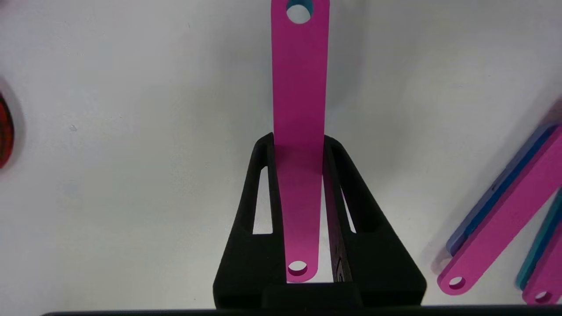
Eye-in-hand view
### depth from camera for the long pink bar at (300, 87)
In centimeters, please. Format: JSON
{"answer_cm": 10.6}

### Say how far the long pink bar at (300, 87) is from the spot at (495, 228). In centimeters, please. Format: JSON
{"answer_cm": 13.0}

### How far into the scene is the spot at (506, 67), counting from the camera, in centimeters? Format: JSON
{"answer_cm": 13.0}

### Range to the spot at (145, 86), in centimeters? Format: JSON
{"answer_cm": 13.0}

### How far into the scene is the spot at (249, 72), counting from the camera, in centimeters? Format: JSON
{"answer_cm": 12.9}

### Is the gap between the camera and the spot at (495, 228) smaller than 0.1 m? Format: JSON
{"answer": false}

